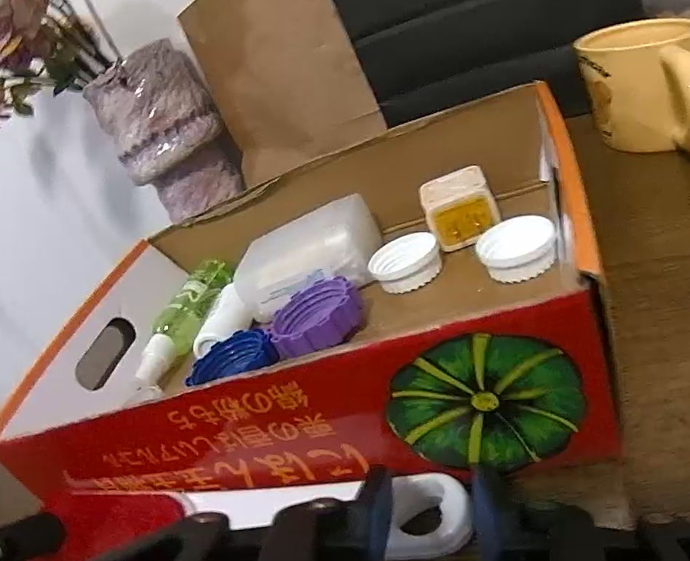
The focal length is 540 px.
| the surface at x=101, y=482 distance from lens (centimeters) | 23 |
| depth offset the surface at x=390, y=9 relative to the surface at x=668, y=453 (centimeters) | 30 |
| Distance (the surface at x=677, y=356, the surface at x=668, y=453) (centimeters) | 5 |
| farther one between the surface at x=458, y=393 and the surface at x=627, y=215 | surface at x=627, y=215 |
| estimated depth of the surface at x=677, y=356 (centimeters) | 17 |
